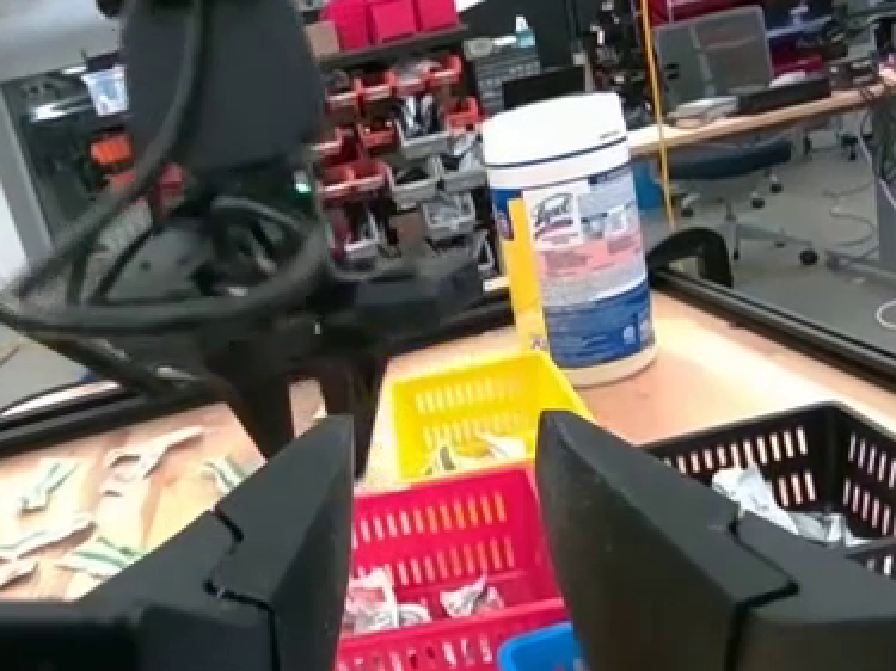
the small yellow plastic tray at column 476, row 399 depth ... 53 centimetres
TCP lateral offset to the small yellow plastic tray at column 476, row 399 ... right 6 centimetres
